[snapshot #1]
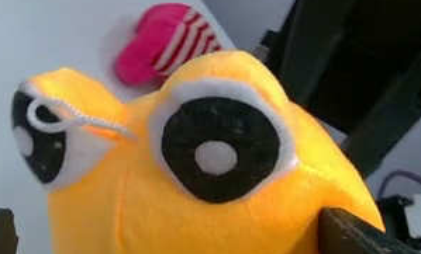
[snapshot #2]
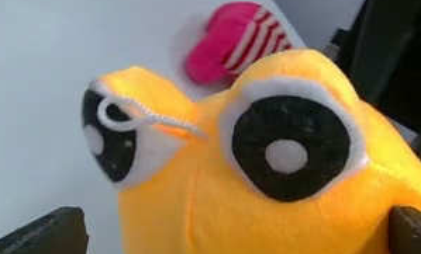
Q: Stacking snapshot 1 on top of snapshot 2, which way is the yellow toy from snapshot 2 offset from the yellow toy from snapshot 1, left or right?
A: right
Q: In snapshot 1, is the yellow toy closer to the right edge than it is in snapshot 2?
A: no
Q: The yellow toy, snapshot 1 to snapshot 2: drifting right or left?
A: right
